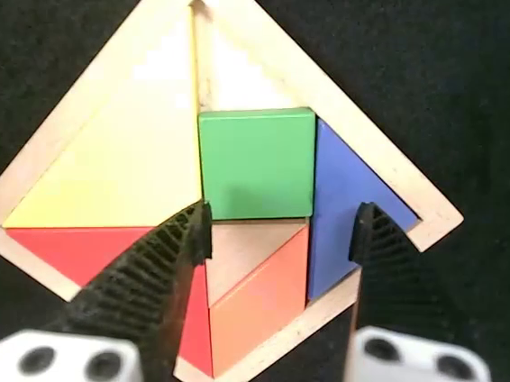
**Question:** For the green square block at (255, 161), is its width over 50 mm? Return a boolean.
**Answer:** False

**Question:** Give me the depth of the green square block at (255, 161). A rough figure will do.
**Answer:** About 14 cm

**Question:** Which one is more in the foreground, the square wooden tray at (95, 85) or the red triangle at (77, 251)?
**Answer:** The square wooden tray

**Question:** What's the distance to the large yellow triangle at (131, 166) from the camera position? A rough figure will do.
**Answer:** About 14 cm

